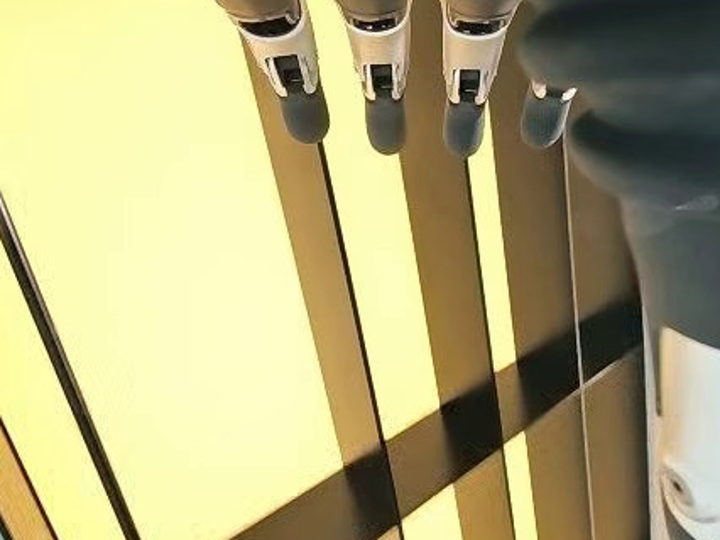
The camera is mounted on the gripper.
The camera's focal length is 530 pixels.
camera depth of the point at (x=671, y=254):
2 in
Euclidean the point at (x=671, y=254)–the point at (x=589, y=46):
1 in
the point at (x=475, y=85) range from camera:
6 in
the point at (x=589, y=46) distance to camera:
2 in
